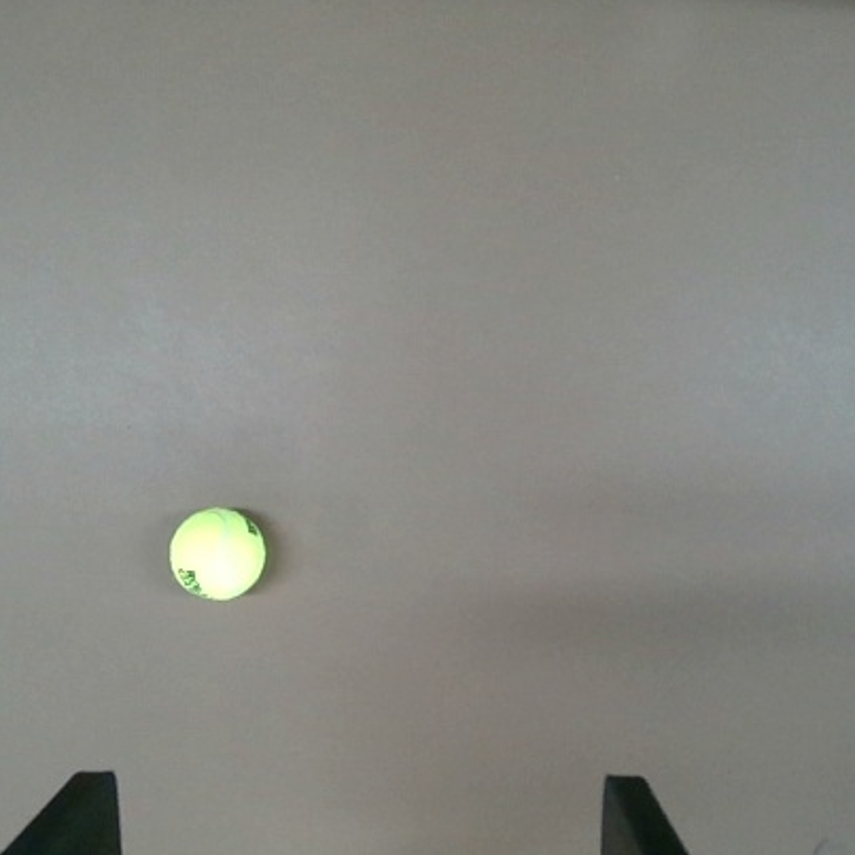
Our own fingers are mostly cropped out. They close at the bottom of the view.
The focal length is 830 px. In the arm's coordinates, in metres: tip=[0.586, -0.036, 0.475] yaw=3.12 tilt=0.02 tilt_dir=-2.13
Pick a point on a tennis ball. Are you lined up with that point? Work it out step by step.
Tennis ball: at (219, 554)
Going straight down, the gripper lands at: (394, 547)
Offset right in the picture ≈ -0.125 m
Offset up in the picture ≈ 0.003 m
Picture right, in the arm's axes = (cos(yaw), sin(yaw)) = (cos(3.12), sin(3.12)) = (-1.000, 0.022)
Picture up, in the arm's axes = (-sin(yaw), cos(yaw)) = (-0.022, -1.000)
Move = offset right × picture right + offset up × picture up = -0.125 × (-1.000, 0.022) + 0.003 × (-0.022, -1.000) = (0.125, -0.006) m
Target = tip + move = (0.586, -0.036) + (0.125, -0.006) = (0.711, -0.042) m
Distance to move = √(0.125² + (-0.006)²) = 0.125 m
Lined up (within 0.02 m)? 0.125 ≥ 0.02, so no
